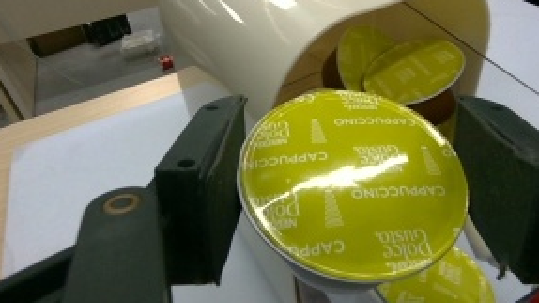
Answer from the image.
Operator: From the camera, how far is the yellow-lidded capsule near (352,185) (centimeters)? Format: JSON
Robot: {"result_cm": 8.7}
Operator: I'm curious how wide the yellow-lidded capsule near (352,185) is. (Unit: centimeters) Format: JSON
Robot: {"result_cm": 5.0}
